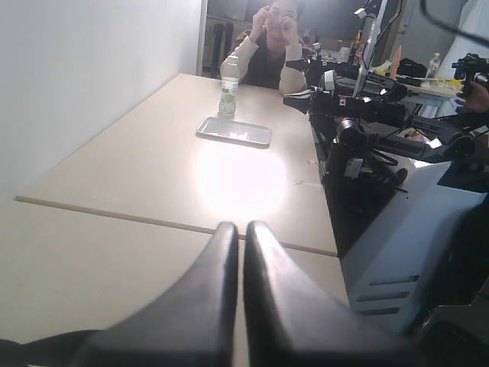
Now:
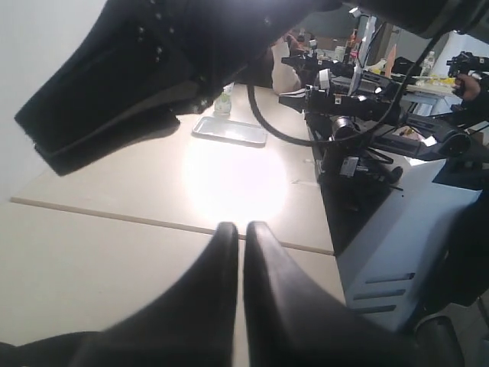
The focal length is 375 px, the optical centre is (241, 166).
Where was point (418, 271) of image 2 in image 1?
[422, 274]
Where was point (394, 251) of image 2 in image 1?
[398, 254]
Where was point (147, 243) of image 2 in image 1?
[150, 242]
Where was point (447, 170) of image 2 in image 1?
[452, 172]
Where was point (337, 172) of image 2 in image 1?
[341, 173]
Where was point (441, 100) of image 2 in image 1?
[446, 102]
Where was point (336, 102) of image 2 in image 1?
[341, 103]
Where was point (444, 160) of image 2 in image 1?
[449, 163]
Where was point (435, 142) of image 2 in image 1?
[440, 144]
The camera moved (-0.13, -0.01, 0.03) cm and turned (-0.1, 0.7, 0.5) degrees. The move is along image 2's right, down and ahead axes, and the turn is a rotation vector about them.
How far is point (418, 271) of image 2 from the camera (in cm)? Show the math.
Same point in image 1: (422, 274)
Lens distortion: small
With the camera's turn undone = (422, 274) rotated by (0.1, -0.7, -0.5) degrees = (417, 271)
Parallax in x = 417 - 418 = -1 px, too small to triangulate
Depth by eye ≈ 78.8 cm
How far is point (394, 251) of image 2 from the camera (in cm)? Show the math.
Same point in image 1: (398, 254)
Lens distortion: small
With the camera's turn undone = (398, 254) rotated by (0.1, -0.7, -0.5) degrees = (393, 252)
Parallax in x = 393 - 394 = -1 px, too small to triangulate
Depth by eye ≈ 76.1 cm
